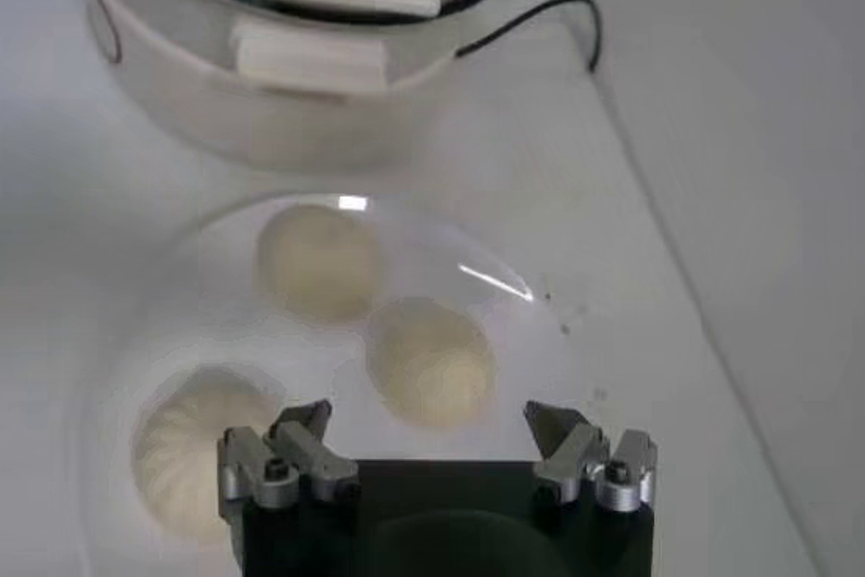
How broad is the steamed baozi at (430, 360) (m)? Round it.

0.09 metres

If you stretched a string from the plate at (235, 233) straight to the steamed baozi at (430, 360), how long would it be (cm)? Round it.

16 centimetres

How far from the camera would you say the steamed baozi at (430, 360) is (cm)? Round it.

36 centimetres

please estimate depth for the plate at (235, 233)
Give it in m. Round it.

0.33 metres

